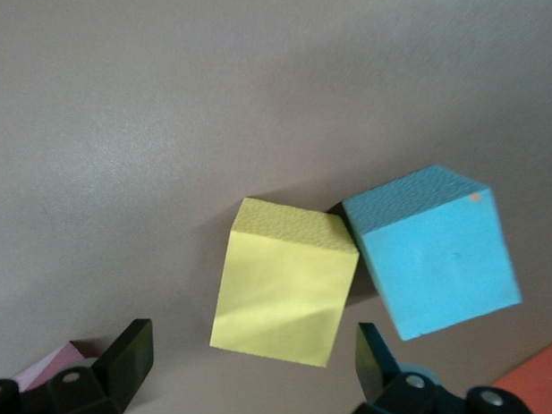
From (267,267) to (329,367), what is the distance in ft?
0.424

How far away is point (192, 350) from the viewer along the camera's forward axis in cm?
24.3

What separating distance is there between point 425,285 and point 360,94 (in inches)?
4.19

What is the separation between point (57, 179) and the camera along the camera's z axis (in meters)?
0.209

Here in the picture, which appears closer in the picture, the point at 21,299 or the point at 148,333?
the point at 148,333

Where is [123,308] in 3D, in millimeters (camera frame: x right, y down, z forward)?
(-104, 69, 234)

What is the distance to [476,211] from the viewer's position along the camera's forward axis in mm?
150

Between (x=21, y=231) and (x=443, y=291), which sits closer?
(x=443, y=291)

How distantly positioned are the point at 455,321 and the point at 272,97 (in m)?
0.149

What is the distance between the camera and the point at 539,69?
0.187 m

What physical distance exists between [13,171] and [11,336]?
121 millimetres

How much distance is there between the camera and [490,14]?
0.180 metres

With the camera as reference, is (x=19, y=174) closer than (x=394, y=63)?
No

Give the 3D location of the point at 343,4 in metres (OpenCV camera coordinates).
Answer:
(0.035, -0.106, 0.180)

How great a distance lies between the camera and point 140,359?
136 mm

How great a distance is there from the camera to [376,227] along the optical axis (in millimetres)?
156

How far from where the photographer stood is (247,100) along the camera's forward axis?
0.637ft
